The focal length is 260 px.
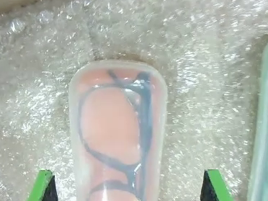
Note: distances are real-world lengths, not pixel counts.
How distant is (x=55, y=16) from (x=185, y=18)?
0.276ft

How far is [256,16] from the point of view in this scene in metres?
0.152

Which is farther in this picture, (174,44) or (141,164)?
(141,164)

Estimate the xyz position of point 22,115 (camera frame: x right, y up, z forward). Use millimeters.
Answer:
(-87, -11, 190)

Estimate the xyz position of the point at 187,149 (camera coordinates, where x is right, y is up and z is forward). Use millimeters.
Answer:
(40, -37, 190)

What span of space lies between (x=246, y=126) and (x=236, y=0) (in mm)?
90

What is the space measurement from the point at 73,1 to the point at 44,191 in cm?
11.5

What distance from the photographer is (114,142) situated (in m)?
0.189

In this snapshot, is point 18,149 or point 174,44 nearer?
point 174,44

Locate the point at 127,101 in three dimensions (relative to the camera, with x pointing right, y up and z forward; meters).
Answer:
(-0.005, 0.000, 0.177)

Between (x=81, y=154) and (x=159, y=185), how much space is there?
6.7cm

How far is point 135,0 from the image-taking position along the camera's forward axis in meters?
0.156

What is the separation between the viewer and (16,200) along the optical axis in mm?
222

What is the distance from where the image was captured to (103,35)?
0.543ft

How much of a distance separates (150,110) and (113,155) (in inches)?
1.82

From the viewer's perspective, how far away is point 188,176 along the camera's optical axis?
7.77 inches

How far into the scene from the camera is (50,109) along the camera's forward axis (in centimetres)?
18.7

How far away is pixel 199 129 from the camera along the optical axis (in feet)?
0.603

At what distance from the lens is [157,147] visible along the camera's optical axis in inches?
7.50

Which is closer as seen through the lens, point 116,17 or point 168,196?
point 116,17

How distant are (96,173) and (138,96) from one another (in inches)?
2.89
